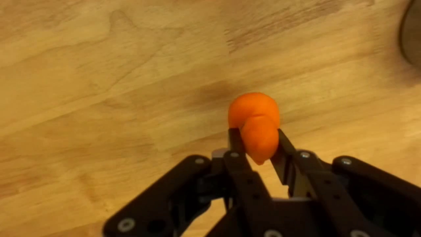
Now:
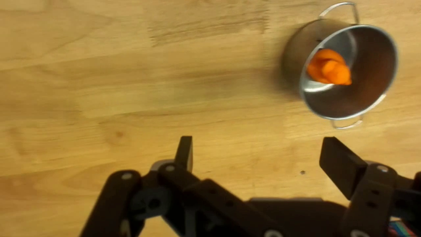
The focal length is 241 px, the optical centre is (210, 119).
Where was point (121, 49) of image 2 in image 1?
[194, 62]
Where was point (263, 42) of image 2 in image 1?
[371, 18]
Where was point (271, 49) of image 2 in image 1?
[383, 25]
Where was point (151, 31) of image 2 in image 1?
[227, 34]
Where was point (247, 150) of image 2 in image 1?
hidden
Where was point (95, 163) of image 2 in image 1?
hidden
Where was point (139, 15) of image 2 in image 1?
[212, 17]
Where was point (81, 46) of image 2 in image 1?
[148, 69]
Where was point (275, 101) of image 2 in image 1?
[389, 91]
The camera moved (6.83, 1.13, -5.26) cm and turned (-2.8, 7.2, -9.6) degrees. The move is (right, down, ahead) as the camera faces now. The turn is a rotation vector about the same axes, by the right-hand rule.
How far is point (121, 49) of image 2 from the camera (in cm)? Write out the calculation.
In image 1: (194, 62)
Lens distortion: small
With the camera's turn undone = (194, 62) rotated by (2.8, -7.2, 9.6) degrees = (174, 44)
Disparity in x = 174 - 121 = 53 px
Pixels from centre = 174 - 210 = -36 px
Depth = (focal length * move right - pixels from centre * move ahead) / disparity = (241 * 6.83 - (-36) * (-5.26)) / 53 = (1646.03 - 189.36) / 53 = 1456.67 / 53 = 27.5 cm
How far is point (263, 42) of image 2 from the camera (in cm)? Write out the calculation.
In image 1: (371, 18)
Lens distortion: small
With the camera's turn undone = (371, 18) rotated by (2.8, -7.2, 9.6) degrees = (347, 37)
Disparity in x = 347 - 263 = 84 px
Pixels from centre = 347 - 210 = 137 px
Depth = (focal length * move right - pixels from centre * move ahead) / disparity = (241 * 6.83 - 137 * (-5.26)) / 84 = (1646.03 - (-720.62)) / 84 = 2366.65 / 84 = 28.2 cm
